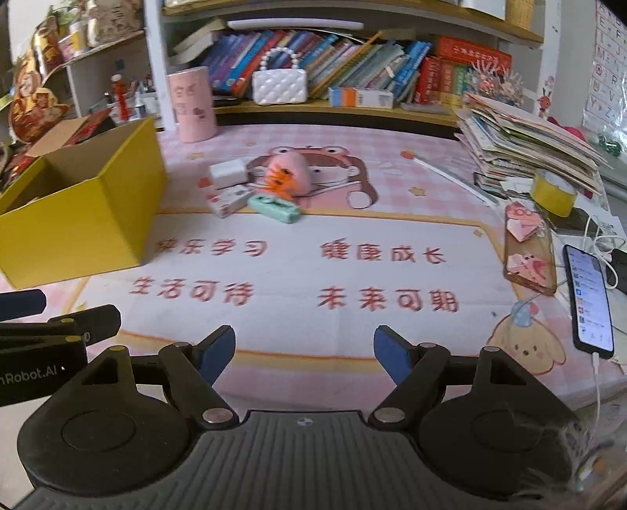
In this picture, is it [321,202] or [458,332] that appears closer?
[458,332]

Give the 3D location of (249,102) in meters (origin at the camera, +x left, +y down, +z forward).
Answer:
(0.139, -0.403, 0.658)

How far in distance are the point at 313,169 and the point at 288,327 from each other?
0.29 metres

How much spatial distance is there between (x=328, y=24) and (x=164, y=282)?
64.9cm

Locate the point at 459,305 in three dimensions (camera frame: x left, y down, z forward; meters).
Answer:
(-0.153, 0.044, 0.257)

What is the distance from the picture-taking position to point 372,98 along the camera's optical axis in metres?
0.60

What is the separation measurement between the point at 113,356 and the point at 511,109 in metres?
0.68

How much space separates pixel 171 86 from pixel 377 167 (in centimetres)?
45.2

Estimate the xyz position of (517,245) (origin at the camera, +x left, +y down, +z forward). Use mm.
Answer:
(-280, -20, 309)

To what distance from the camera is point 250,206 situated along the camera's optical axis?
37.2 cm

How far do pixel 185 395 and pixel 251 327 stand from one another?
188 mm

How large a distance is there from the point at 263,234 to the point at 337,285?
0.11 metres

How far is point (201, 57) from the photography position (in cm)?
60.1

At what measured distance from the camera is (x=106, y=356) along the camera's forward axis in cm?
7.2

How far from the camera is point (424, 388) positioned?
6.6 cm

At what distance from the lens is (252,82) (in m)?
0.60

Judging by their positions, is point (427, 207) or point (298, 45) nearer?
point (427, 207)

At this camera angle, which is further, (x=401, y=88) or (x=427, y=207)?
(x=401, y=88)

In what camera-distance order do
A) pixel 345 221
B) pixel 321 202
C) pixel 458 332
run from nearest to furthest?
pixel 458 332
pixel 345 221
pixel 321 202

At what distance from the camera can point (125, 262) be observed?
0.29 m

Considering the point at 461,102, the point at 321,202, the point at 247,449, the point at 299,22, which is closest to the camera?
the point at 247,449

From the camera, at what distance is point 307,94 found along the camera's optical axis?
0.62 meters

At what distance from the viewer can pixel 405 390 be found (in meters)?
0.07
